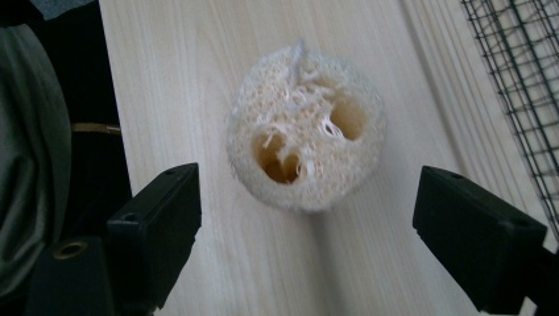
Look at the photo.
### How much distance separates the camera from pixel <24, 161>?
From the lens, pixel <24, 161> is about 10.0 in away.

### What depth would a depth sensor at the camera report for the sponge located at <306, 149>?
The photo places the sponge located at <306, 149> at a depth of 4.2 in.

### Please tell me whether pixel <331, 146> or the basket located at <521, 79> is farther from the camera.
Of the pair pixel <331, 146> and the basket located at <521, 79>, the one farther out is the basket located at <521, 79>.

